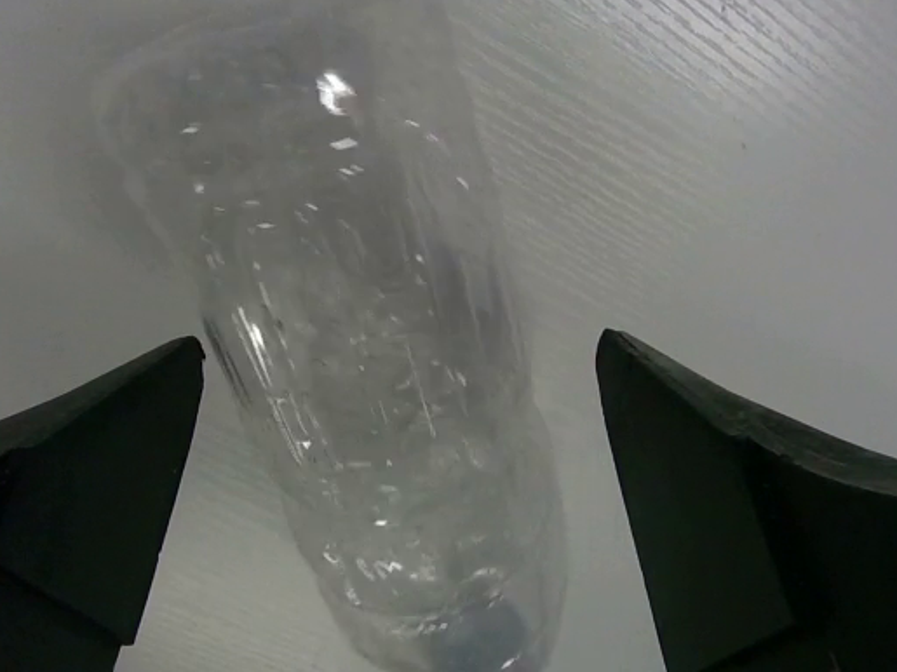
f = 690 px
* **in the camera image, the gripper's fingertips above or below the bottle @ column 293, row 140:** below
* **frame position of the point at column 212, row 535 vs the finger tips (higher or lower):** lower
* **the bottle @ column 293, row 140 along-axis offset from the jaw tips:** 5 centimetres
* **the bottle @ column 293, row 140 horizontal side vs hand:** left
